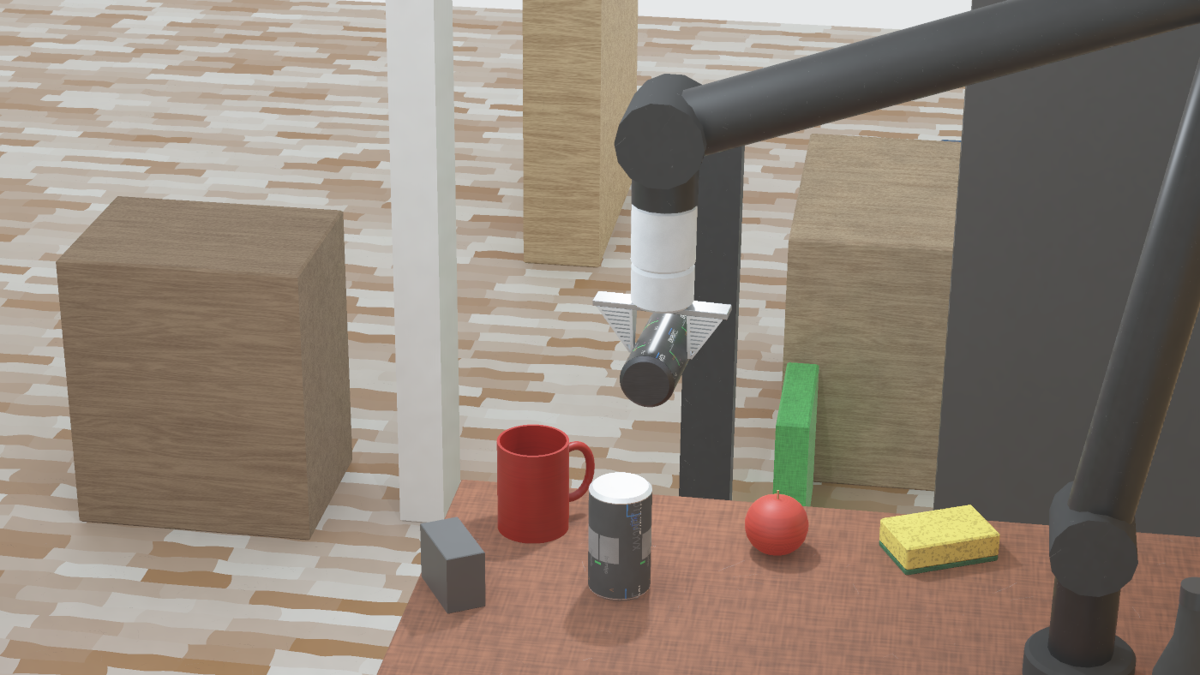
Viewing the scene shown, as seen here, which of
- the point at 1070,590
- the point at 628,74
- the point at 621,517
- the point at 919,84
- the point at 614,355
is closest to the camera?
the point at 919,84

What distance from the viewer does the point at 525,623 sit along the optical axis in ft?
8.051

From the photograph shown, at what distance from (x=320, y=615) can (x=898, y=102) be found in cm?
183.5

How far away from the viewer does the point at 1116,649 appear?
2.351 m

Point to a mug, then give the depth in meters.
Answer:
(537, 482), 2.576 meters

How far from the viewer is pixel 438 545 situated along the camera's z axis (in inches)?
97.19

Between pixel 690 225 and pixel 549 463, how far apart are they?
1.468 ft

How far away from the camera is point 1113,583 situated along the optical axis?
7.427 feet

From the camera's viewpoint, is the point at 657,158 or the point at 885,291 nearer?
the point at 657,158

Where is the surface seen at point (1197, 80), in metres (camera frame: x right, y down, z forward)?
(0.524, -0.226, 2.089)

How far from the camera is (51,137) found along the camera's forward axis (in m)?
5.706

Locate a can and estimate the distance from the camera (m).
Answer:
(656,361), 2.228 m

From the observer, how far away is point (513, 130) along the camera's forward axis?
18.971ft

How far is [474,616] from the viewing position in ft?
8.089

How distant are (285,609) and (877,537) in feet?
4.484

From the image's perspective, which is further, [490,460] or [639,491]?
[490,460]

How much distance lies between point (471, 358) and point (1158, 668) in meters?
2.588

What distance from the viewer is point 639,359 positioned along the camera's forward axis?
223.1 cm

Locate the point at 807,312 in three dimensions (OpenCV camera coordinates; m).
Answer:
(0.347, -0.042, 3.992)
